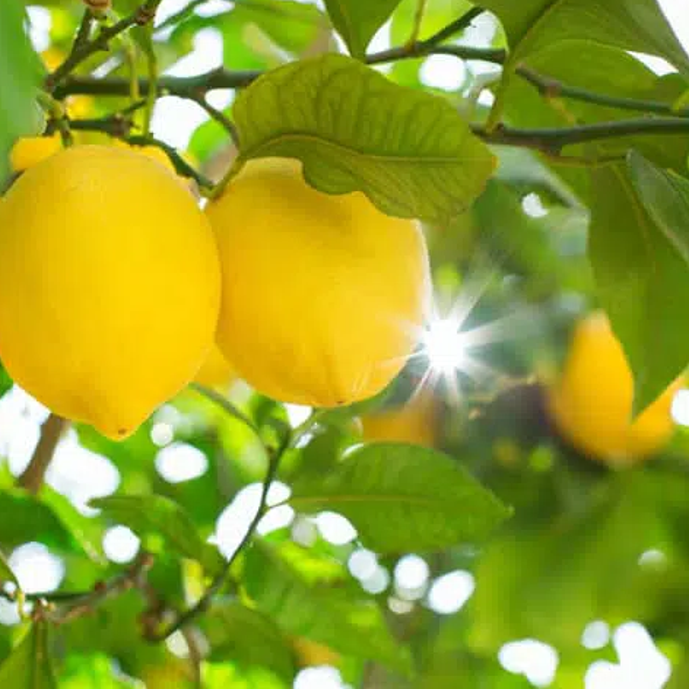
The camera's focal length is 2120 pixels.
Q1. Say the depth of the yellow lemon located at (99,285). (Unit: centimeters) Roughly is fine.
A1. The depth is 57 cm.

